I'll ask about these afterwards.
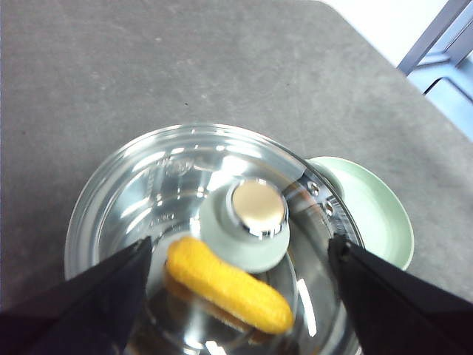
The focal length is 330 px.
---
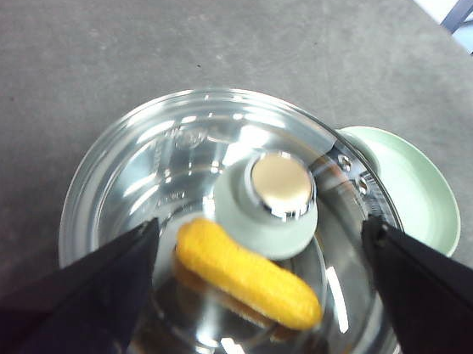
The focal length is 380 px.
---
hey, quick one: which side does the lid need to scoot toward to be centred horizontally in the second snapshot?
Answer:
Right.
